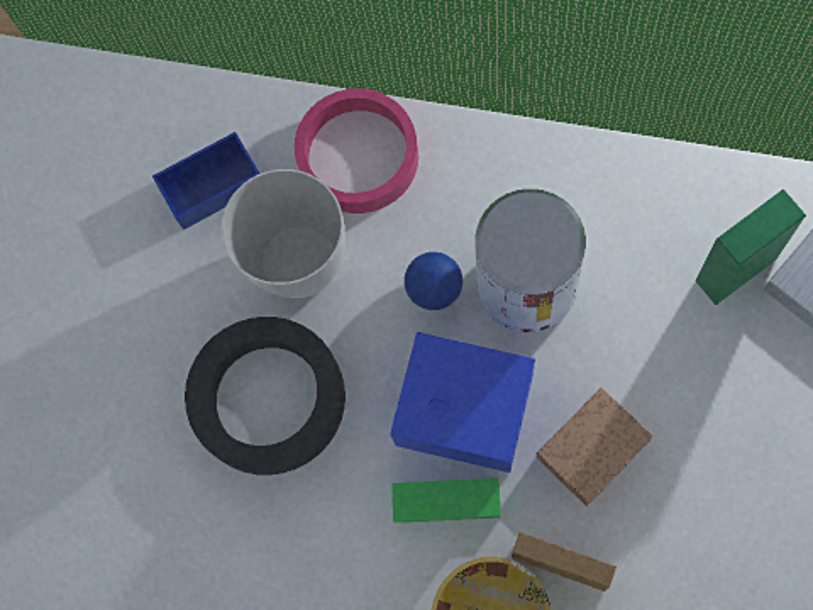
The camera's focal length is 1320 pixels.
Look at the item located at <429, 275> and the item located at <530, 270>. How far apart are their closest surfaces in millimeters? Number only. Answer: 10
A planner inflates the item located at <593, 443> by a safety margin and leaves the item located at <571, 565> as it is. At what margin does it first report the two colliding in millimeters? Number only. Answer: 37
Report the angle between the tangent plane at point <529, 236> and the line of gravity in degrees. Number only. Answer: 90
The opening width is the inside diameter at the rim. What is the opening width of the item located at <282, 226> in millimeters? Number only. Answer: 81
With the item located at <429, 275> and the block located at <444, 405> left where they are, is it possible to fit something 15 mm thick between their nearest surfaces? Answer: Yes.
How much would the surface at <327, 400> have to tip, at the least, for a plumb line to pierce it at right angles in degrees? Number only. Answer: 0
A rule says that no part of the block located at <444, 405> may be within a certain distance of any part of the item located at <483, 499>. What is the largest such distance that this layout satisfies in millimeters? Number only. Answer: 7
